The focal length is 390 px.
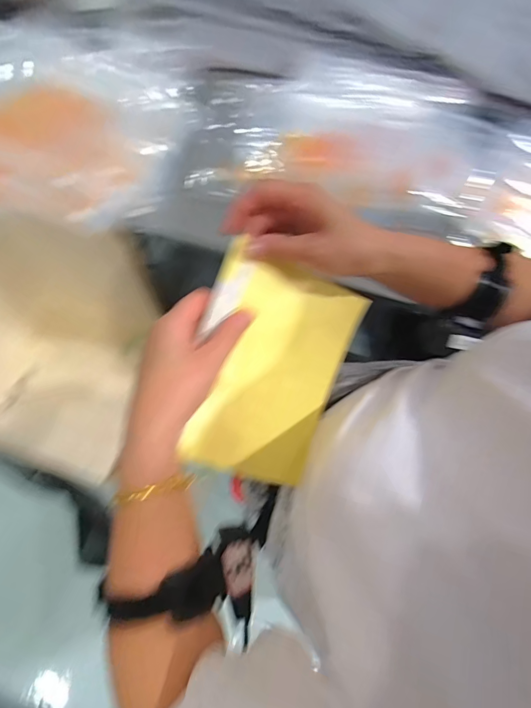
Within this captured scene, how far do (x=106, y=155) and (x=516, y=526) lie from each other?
2.115ft

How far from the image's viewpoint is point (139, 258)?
608 millimetres

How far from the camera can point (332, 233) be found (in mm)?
322

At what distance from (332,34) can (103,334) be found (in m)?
0.729

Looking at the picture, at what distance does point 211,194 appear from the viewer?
23.28 inches

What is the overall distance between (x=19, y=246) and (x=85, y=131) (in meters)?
0.310

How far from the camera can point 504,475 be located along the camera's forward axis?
0.198 metres

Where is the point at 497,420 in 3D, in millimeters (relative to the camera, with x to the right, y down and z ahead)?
(138, 40, 230)

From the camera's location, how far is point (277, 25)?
0.632 meters

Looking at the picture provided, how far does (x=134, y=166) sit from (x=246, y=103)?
212mm

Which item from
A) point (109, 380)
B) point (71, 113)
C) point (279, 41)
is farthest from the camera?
point (109, 380)

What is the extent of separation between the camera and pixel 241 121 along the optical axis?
0.637 meters

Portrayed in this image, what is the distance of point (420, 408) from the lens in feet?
0.921

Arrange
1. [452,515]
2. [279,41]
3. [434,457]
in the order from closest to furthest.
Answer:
[452,515]
[434,457]
[279,41]

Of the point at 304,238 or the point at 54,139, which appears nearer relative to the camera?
the point at 304,238

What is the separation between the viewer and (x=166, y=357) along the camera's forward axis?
29.7 cm

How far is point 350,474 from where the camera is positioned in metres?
0.243

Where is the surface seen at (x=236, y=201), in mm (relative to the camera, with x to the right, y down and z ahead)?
(-23, -123, 310)

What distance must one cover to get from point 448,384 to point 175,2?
2.528 feet

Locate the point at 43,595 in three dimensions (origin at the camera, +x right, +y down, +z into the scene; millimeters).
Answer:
(-553, 601, 959)

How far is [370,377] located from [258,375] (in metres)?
0.165

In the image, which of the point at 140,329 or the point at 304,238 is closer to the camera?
the point at 304,238
